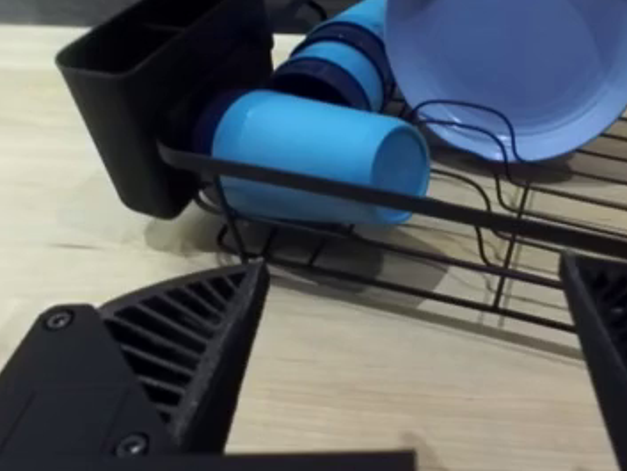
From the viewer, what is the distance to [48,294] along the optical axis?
41.6cm

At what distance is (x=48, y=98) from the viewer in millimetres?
598

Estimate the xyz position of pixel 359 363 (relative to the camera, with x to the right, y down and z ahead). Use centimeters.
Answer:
(2.5, 6.9, 35.2)

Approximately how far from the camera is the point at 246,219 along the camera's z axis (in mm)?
390

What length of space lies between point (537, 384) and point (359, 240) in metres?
0.135

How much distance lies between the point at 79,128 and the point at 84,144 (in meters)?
0.027

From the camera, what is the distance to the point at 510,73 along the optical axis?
0.432m

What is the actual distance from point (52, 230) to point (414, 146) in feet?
0.857

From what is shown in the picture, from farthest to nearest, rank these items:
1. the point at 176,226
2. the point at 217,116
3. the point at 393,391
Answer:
the point at 176,226, the point at 217,116, the point at 393,391

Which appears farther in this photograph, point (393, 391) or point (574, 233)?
point (393, 391)

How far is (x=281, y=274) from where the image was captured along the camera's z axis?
408 millimetres

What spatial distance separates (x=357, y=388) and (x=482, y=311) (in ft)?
0.265

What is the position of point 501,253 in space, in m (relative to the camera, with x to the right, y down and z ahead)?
(0.119, 0.011, 0.400)

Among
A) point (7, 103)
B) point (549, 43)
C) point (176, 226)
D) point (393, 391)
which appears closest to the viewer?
point (393, 391)

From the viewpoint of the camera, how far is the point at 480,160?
469 mm

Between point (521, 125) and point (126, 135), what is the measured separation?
25.4 centimetres

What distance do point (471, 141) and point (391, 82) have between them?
0.232ft

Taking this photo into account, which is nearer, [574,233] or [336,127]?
[574,233]

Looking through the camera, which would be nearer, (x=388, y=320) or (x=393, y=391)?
(x=393, y=391)

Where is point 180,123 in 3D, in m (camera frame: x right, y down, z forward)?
(-0.073, -0.063, 0.375)

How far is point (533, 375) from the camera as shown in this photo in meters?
0.333

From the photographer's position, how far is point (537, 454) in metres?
0.302

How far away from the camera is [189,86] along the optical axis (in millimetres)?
379
